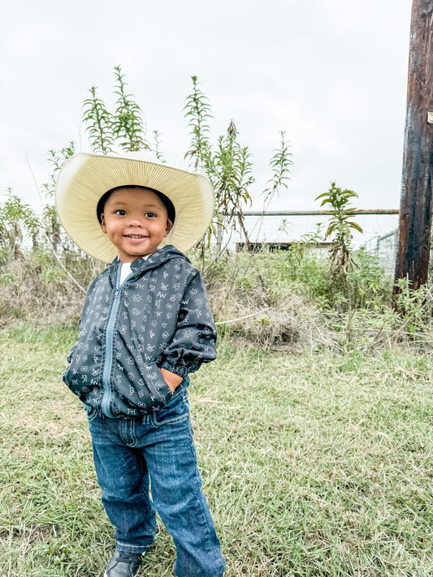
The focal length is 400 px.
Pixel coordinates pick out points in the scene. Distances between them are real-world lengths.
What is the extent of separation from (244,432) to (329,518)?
2.54 ft

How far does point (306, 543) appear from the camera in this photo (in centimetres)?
156

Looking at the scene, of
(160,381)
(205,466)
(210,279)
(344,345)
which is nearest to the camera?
(160,381)

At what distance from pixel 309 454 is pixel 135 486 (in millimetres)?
1074

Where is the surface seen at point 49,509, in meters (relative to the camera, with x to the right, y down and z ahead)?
(-0.72, 0.96, 1.75)

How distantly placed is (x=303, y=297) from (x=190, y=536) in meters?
3.43

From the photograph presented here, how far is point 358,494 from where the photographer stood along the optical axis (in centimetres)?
183

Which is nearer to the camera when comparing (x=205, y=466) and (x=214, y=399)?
(x=205, y=466)

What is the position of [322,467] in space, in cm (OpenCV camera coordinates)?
(53, 90, 202)

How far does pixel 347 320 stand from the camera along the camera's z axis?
13.0 ft

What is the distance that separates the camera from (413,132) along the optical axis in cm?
411

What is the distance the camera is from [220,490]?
1.84 meters

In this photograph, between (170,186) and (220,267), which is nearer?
(170,186)

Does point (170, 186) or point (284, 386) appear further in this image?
point (284, 386)

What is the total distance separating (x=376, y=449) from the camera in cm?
217

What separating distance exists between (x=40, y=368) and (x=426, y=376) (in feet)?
10.4

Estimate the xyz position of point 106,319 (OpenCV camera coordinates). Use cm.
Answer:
(-36, 10, 133)

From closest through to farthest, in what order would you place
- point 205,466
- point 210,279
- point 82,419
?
1. point 205,466
2. point 82,419
3. point 210,279

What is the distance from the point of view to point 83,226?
170 cm

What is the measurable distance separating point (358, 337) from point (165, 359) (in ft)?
9.49

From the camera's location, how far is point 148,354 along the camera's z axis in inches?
49.7

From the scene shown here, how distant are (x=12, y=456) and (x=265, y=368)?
199 cm

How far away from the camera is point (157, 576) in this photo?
143 cm
